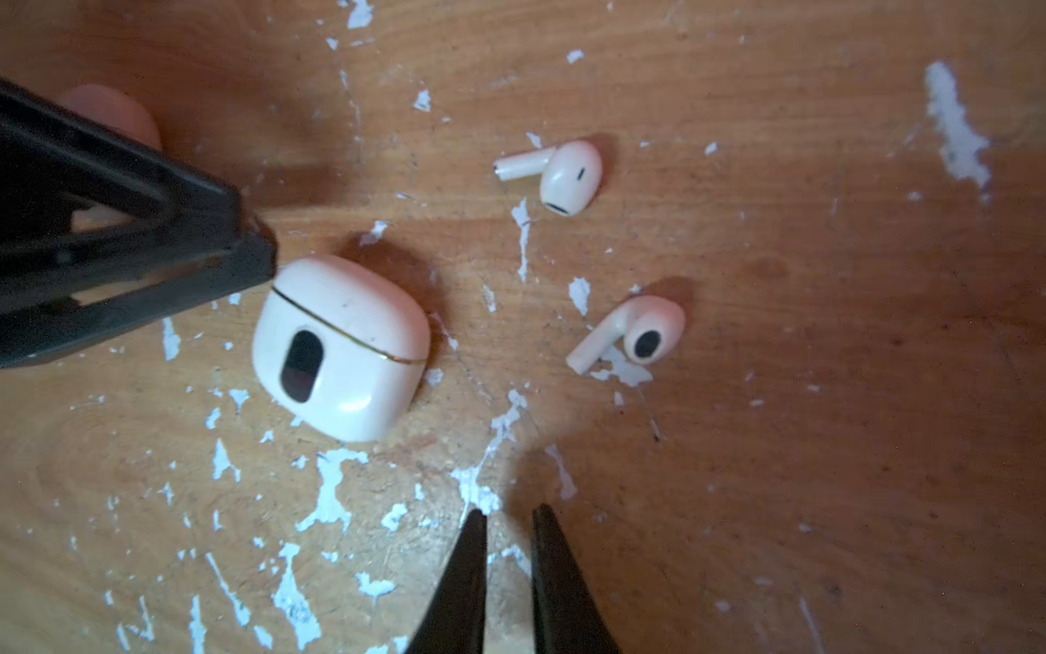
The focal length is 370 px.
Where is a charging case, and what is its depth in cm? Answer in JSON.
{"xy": [343, 328], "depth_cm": 9.9}
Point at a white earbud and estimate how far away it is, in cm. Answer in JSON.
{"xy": [648, 319], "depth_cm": 8.5}
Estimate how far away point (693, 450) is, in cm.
9.5
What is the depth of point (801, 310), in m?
0.090
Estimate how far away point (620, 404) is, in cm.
10.1
